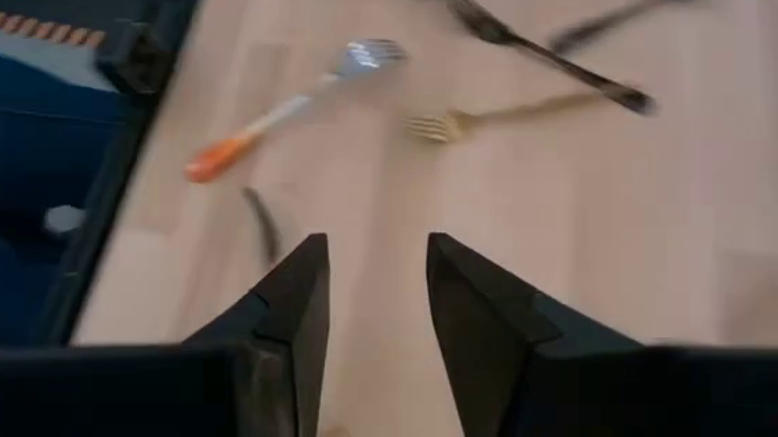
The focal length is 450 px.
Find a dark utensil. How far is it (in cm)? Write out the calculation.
Pixel: (481, 22)
Edge pixels: (450, 4), (647, 112)
Apparent size = √((647 − 450)² + (112 − 4)²) = 225 px
True size ≈ 17.9 cm
Distance = focal length × true size ÷ apparent size = 450 × 17.9 ÷ 225 = 35.8 cm
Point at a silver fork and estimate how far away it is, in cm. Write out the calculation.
Pixel: (371, 54)
Edge pixels: (185, 171), (391, 41)
Apparent size = √((391 − 185)² + (171 − 41)²) = 244 px
True size ≈ 19.6 cm
Distance = focal length × true size ÷ apparent size = 450 × 19.6 ÷ 244 = 36.1 cm
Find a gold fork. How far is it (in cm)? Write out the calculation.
Pixel: (444, 127)
Edge pixels: (411, 132), (602, 100)
Apparent size = √((602 − 411)² + (132 − 100)²) = 194 px
True size ≈ 15.1 cm
Distance = focal length × true size ÷ apparent size = 450 × 15.1 ÷ 194 = 35.0 cm
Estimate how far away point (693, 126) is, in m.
0.333
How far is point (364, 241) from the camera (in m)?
0.323
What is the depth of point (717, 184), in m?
0.316
